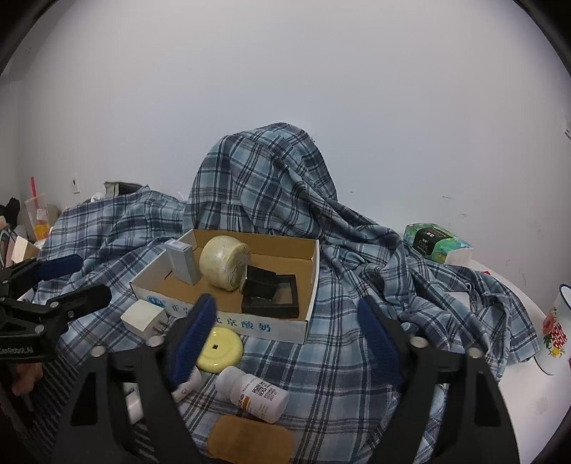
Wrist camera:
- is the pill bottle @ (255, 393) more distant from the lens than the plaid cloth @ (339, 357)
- Nope.
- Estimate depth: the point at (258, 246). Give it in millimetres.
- 387 mm.
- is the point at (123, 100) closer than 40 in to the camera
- Yep.
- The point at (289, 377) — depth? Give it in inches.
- 7.2 in.
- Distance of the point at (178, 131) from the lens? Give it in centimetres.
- 48.5 cm.
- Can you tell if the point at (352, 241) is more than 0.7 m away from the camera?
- Nope.
